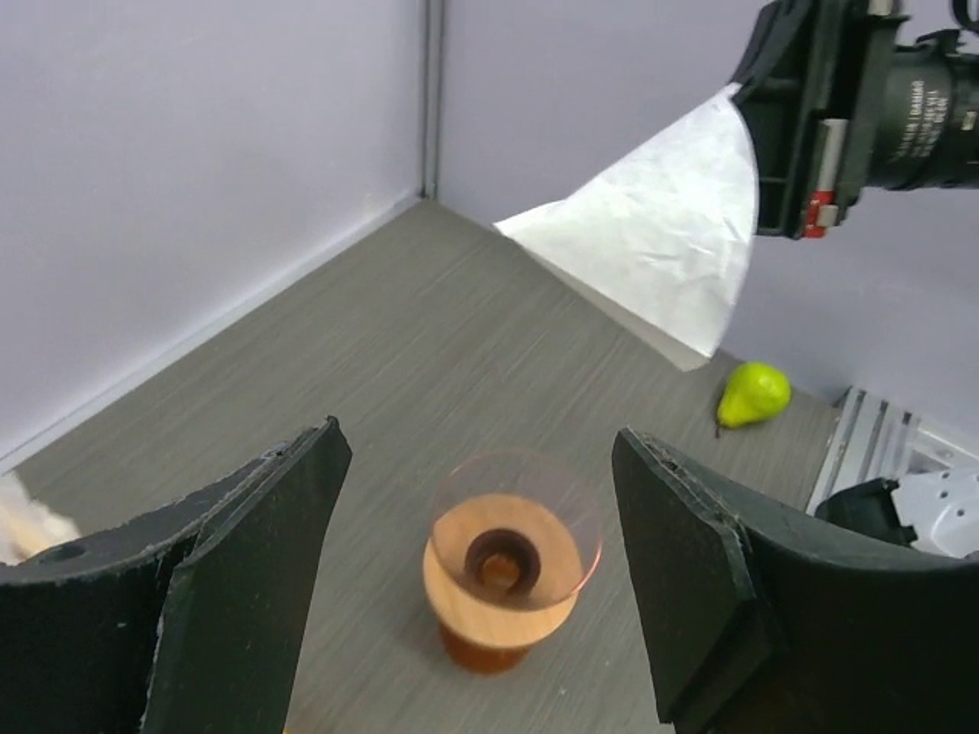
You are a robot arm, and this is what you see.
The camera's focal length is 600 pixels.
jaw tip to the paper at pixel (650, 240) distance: 134 millimetres
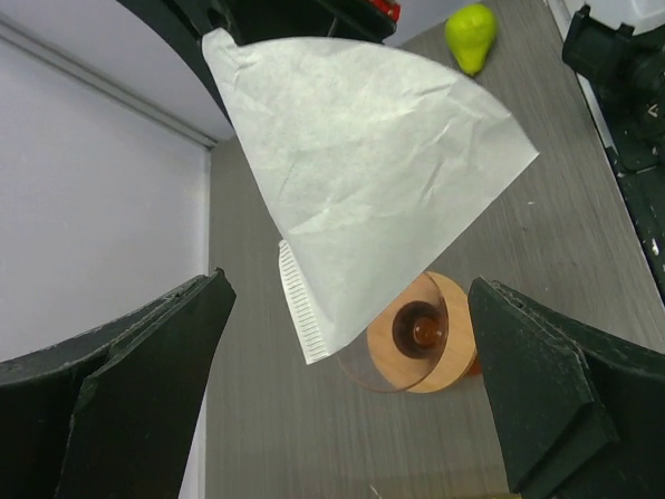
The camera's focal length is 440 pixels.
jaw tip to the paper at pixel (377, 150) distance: 47 millimetres
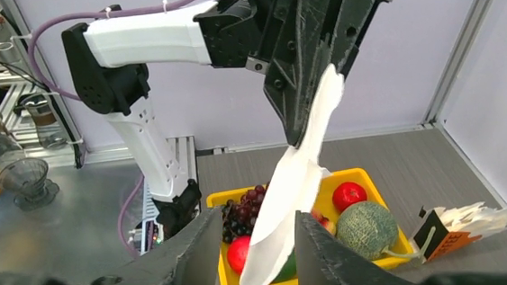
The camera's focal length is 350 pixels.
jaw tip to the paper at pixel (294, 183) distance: 56 millimetres
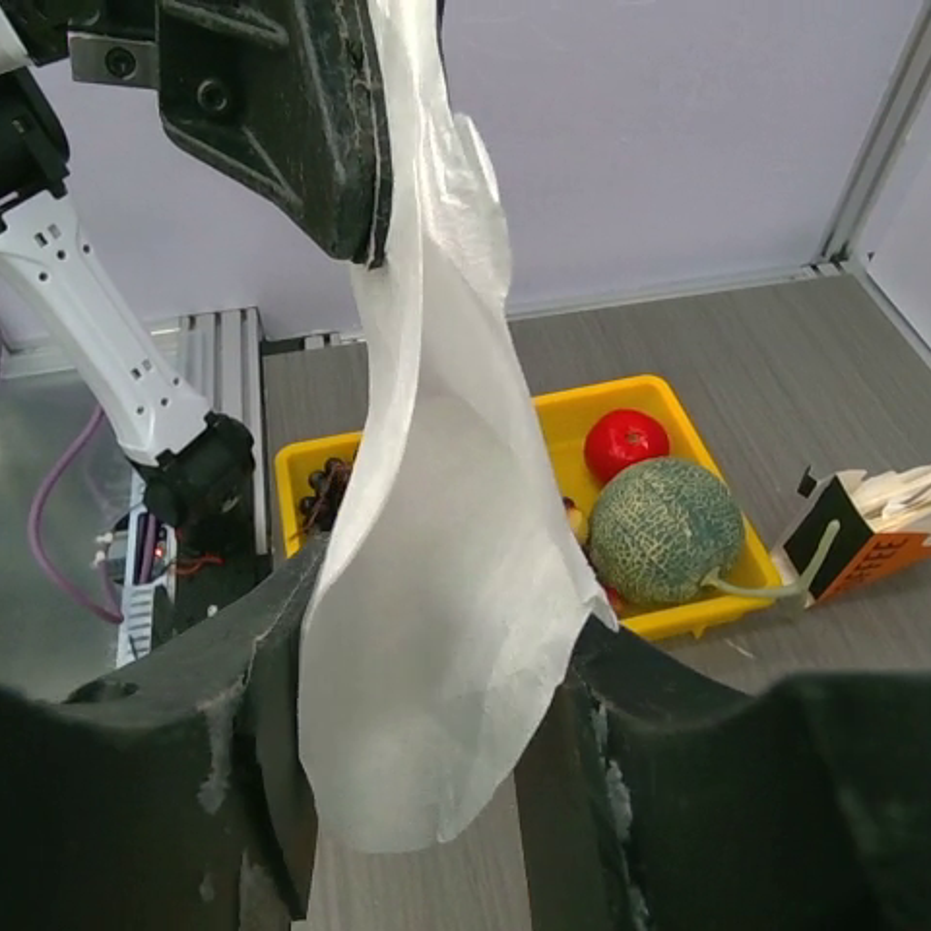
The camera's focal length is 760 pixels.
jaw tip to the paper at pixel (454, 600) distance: 45 millimetres
